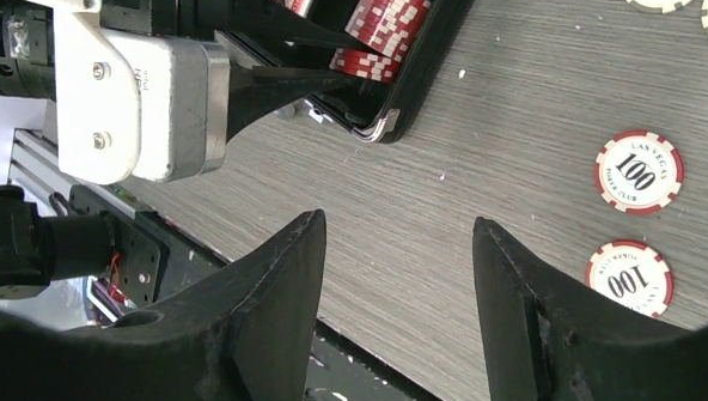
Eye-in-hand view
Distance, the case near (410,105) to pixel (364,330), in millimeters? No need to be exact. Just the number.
154
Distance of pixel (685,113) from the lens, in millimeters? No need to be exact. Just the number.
221
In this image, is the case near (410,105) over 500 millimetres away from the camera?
No.
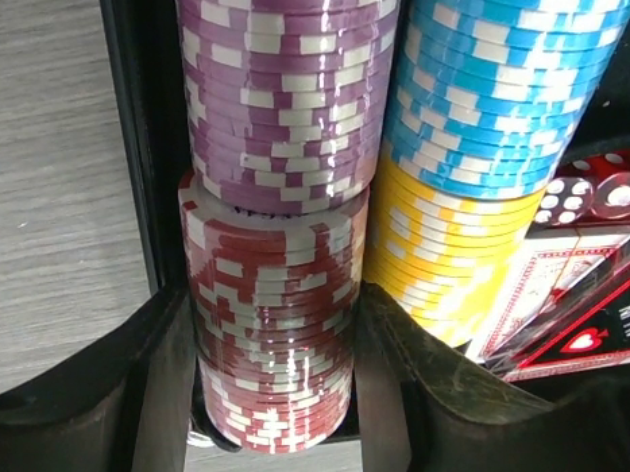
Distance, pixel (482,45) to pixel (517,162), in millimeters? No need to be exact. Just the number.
26
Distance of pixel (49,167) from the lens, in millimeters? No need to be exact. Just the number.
152
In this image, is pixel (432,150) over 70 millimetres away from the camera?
Yes.
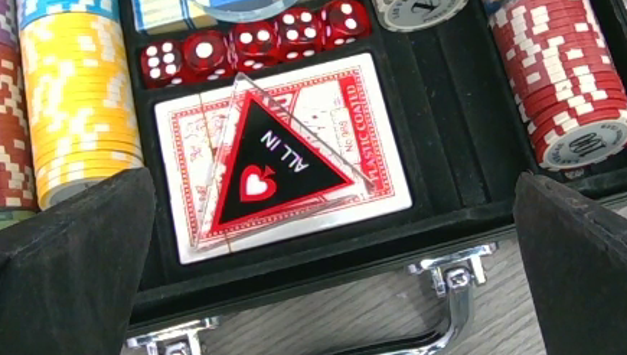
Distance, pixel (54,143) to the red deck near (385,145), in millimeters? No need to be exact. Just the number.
123
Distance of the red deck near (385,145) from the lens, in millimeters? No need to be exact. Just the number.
244
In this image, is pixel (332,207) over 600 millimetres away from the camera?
No.
